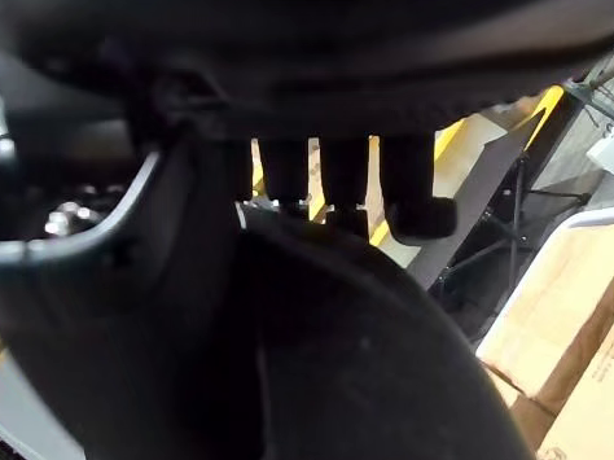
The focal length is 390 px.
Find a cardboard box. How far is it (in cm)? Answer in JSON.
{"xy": [543, 342], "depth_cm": 43.2}
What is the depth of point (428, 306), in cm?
6.9
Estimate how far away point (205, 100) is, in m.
0.058
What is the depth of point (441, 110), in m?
0.065
